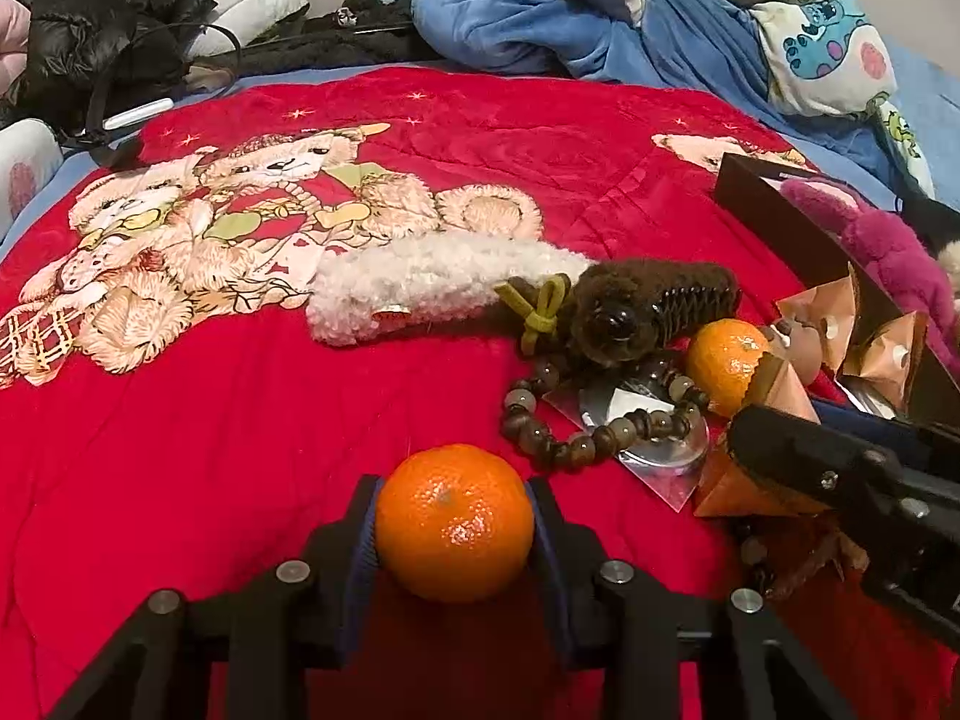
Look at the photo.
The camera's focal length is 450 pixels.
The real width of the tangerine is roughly 0.04 m.
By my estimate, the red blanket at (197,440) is 0.13 m from the camera.
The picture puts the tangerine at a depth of 0.09 m.
